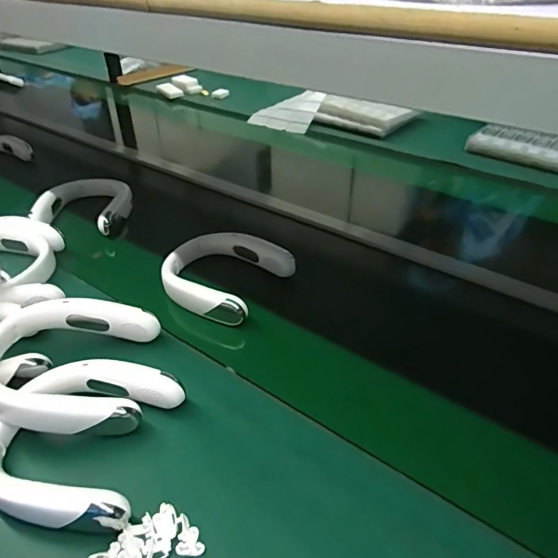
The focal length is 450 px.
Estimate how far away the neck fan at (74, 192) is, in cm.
103.8
